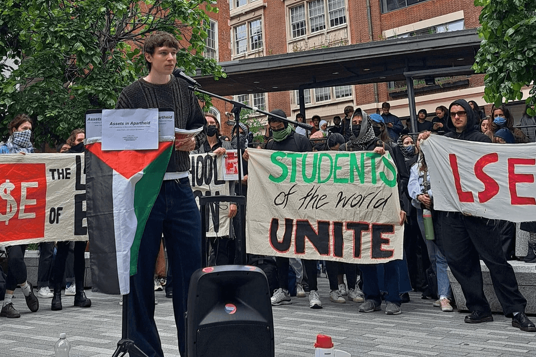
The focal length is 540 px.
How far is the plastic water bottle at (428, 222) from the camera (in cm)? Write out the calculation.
Edges: (426, 209), (430, 240)
True size across the line of sight ≈ 39.8 cm
Size in the image = √((430 − 426)² + (240 − 209)²) = 31 px
Distance = focal length × true size ÷ size in the image = 540 × 39.8 ÷ 31 = 693.3 cm
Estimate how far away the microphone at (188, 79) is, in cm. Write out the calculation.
Edges: (173, 70), (201, 87)
True size across the line of sight ≈ 24.0 cm
Size in the image = √((201 − 173)² + (87 − 70)²) = 33 px
Distance = focal length × true size ÷ size in the image = 540 × 24.0 ÷ 33 = 392.7 cm
